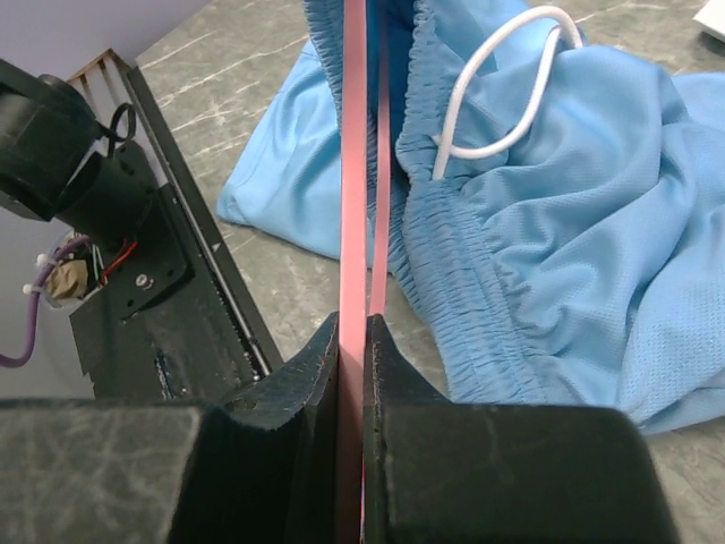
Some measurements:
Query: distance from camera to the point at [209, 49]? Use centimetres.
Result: 49.7 centimetres
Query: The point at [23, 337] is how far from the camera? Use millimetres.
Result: 385 millimetres
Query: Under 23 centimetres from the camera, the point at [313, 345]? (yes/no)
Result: yes
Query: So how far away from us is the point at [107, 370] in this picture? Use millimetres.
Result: 336 millimetres
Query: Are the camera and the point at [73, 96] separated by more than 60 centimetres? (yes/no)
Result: no
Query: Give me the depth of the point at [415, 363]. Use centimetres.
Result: 26.8 centimetres
